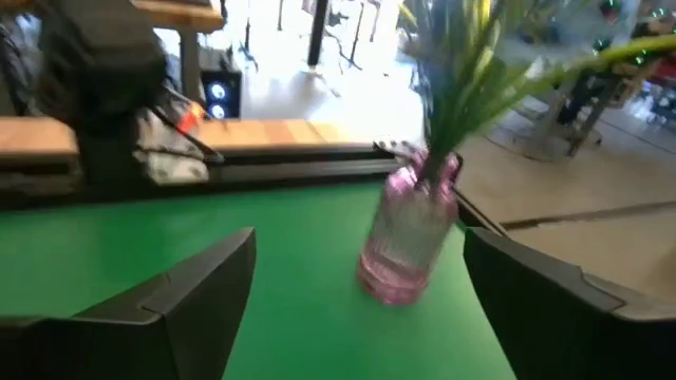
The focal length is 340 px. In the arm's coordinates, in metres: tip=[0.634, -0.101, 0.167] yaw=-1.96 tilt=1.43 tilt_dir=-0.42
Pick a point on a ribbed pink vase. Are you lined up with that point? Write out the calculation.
Ribbed pink vase: at (416, 214)
Going straight down, the gripper lands: below the image
Gap right in the image ≈ 0.059 m
Gap up in the image ≈ 0.118 m
Image right, in the arm's axes = (cos(yaw), sin(yaw)) = (cos(-1.96), sin(-1.96)) = (-0.379, -0.925)
Image up, in the arm's axes = (-sin(yaw), cos(yaw)) = (0.925, -0.379)
Move = gap right × image right + gap up × image up = 0.059 × (-0.379, -0.925) + 0.118 × (0.925, -0.379) = (0.087, -0.099) m
Goal = tip + move = (0.634, -0.101) + (0.087, -0.099) = (0.721, -0.200) m
Length of the move = √(0.087² + (-0.099)²) = 0.132 m
Lined up (within 0.02 m)? 0.132 ≥ 0.02, so no
